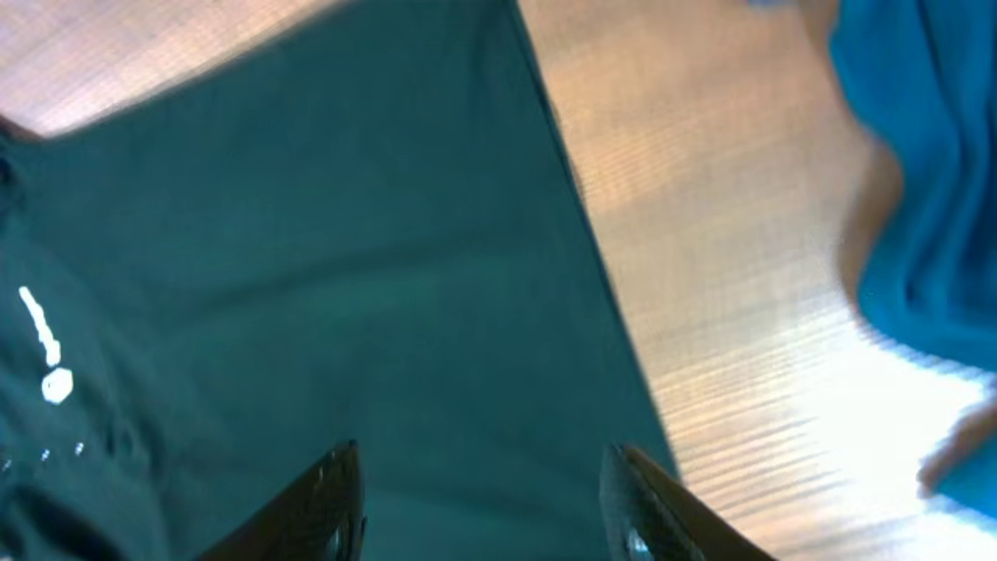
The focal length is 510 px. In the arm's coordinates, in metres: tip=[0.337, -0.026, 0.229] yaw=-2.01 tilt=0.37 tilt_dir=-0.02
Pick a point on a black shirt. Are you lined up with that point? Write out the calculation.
Black shirt: at (345, 267)
Going straight down, the gripper lands at: (551, 299)
Offset right in the picture ~ -0.144 m
Offset up in the picture ~ 0.019 m
Picture right, in the arm's axes = (cos(yaw), sin(yaw)) = (cos(-2.01), sin(-2.01)) = (-0.425, -0.905)
Picture up, in the arm's axes = (-sin(yaw), cos(yaw)) = (0.905, -0.425)
Move = offset right * picture right + offset up * picture up = -0.144 * (-0.425, -0.905) + 0.019 * (0.905, -0.425) = (0.078, 0.122) m
Goal = tip + move = (0.337, -0.026) + (0.078, 0.122) = (0.415, 0.096) m
Distance to move = sqrt(0.078**2 + 0.122**2) = 0.145 m
Lined up (within 0.02 m)? 0.145 >= 0.02, so no
